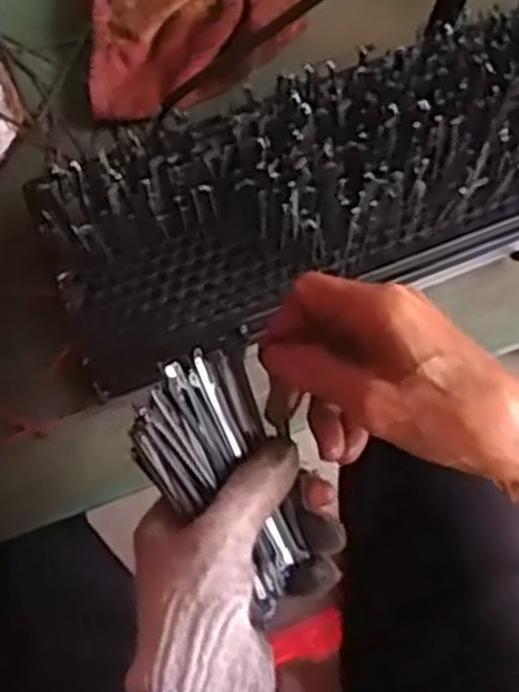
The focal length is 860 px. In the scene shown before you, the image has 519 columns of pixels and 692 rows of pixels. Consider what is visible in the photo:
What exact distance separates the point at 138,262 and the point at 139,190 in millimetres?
44

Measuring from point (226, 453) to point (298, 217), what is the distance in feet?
0.46

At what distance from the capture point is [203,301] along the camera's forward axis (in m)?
0.52

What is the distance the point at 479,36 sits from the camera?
1.749ft

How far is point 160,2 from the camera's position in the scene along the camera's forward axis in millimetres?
639

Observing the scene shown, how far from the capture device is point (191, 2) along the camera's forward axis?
644 mm

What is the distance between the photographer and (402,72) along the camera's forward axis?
0.53 m

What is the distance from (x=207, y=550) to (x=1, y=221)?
0.32 meters

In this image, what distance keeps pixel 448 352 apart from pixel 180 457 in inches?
5.38

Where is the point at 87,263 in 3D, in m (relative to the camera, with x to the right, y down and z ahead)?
(-0.104, -0.050, 0.510)

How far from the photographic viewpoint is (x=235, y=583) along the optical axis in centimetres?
41.0

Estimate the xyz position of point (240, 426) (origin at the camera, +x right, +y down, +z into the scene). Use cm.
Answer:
(-1.1, 3.8, 45.2)

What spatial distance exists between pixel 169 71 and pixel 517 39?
25.5cm

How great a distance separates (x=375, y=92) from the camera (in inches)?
20.33

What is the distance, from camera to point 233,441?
1.475 feet

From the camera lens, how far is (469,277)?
63.6 centimetres

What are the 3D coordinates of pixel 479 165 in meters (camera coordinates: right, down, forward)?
(0.130, -0.109, 0.519)
